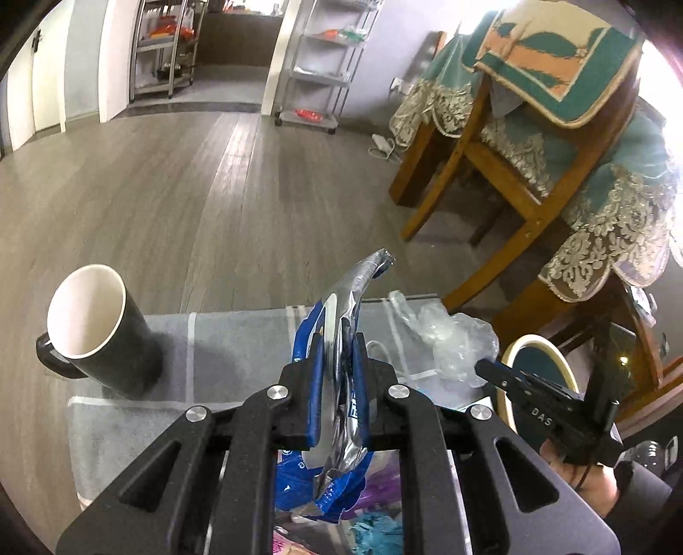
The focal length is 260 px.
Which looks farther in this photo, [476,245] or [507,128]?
[476,245]

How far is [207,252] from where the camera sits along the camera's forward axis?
604 millimetres

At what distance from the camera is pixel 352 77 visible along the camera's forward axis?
106.9 centimetres

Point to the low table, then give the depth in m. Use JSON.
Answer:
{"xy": [239, 342], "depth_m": 0.264}

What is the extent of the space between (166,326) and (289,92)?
4.814ft

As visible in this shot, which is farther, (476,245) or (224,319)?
(476,245)

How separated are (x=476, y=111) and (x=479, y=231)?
55.7 cm

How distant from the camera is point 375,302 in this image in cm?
35.2

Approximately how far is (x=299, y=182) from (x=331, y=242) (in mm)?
311

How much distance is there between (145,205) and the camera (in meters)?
0.63

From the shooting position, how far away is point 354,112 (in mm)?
1376

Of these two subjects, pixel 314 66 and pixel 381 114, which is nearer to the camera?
pixel 314 66

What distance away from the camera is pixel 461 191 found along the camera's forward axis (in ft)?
4.40

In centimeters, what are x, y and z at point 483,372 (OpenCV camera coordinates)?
(14.0, 9.0, 21.6)

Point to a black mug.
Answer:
(94,329)

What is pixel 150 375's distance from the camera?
193 mm

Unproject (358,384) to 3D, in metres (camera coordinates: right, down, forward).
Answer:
(0.007, 0.036, 0.086)

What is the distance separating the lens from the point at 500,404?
0.27 m

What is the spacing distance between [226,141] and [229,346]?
107.3 centimetres
